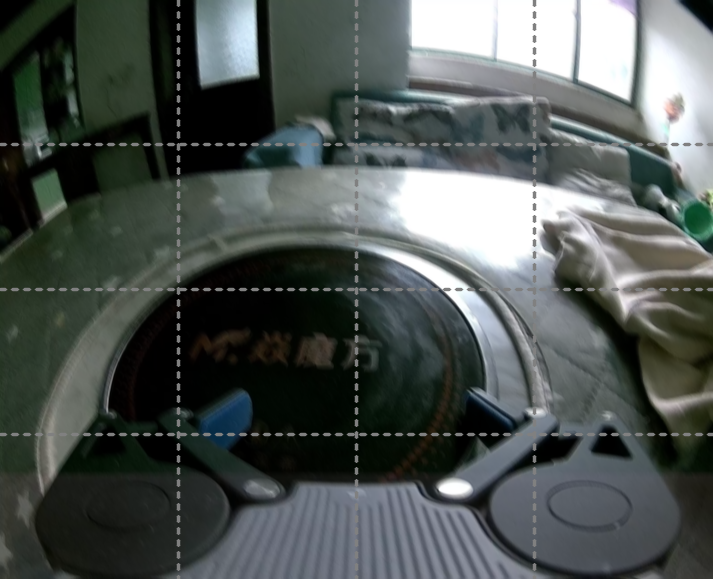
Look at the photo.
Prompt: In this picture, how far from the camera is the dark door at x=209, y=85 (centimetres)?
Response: Close to 183.9cm.

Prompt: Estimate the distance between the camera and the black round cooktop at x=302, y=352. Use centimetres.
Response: It's 18.3cm away.

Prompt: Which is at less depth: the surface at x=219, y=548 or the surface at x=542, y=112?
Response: The surface at x=219, y=548 is the nearer one.

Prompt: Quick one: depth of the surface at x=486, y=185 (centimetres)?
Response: Roughly 39.1cm.

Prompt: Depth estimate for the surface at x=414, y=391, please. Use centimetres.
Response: The camera is 16.3cm from the surface at x=414, y=391.

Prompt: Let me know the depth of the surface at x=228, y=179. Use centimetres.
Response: Roughly 42.1cm.

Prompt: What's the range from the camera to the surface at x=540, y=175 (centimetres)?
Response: About 146.8cm.

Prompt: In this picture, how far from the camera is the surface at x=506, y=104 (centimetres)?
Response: Estimated at 134.4cm.

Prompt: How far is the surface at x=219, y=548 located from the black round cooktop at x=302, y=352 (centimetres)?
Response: approx 14.1cm

